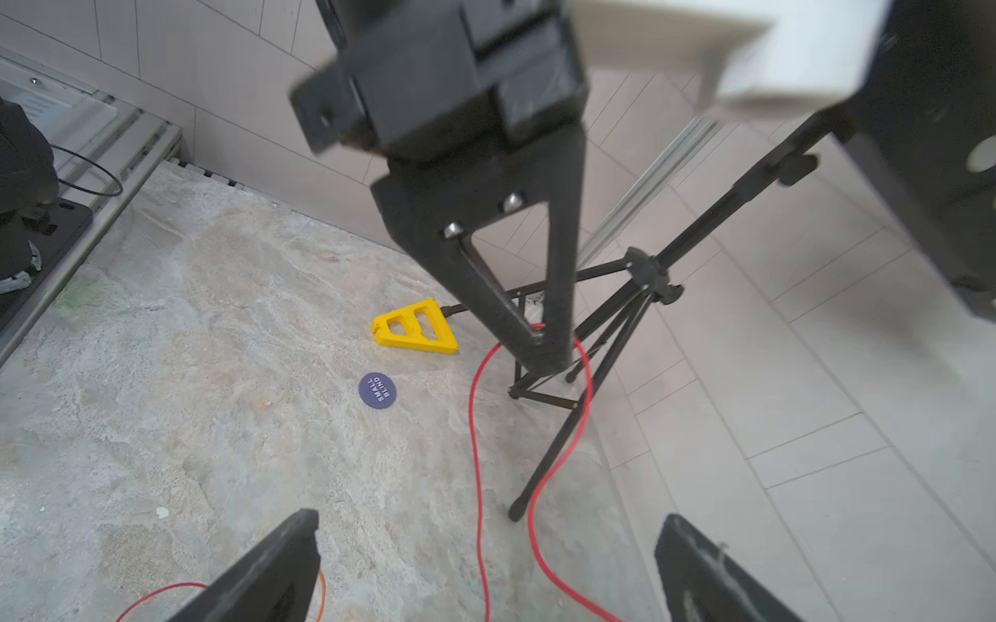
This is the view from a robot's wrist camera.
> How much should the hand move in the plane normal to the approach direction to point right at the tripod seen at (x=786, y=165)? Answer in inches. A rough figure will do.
To line the gripper up with the tripod seen at (x=786, y=165) in its own frame, it should move 10 inches right and 3 inches up.
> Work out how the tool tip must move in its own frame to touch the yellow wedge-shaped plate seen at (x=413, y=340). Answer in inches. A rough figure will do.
Shift 4 inches left, 6 inches down and 16 inches forward.
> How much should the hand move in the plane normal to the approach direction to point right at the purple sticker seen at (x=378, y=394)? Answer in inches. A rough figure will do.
The in-plane displacement from the gripper axis to the purple sticker seen at (x=378, y=394) amounts to 5 inches left and 7 inches down.
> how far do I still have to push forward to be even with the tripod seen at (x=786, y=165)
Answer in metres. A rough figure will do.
Approximately 0.26 metres.
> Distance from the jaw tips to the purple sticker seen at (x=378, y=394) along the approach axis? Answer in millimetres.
Estimated 311 millimetres.
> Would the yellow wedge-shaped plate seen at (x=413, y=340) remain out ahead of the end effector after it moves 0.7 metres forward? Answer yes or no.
No.
